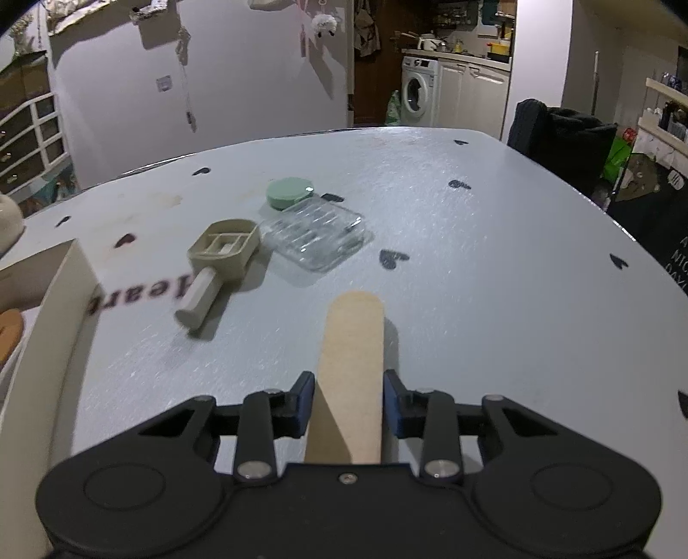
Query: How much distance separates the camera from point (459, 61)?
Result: around 173.4 centimeters
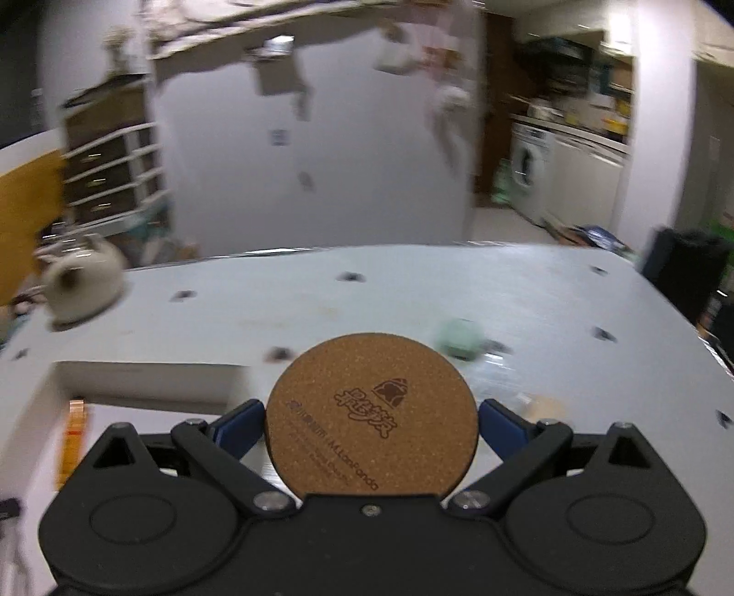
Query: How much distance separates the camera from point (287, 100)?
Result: around 92.6 centimeters
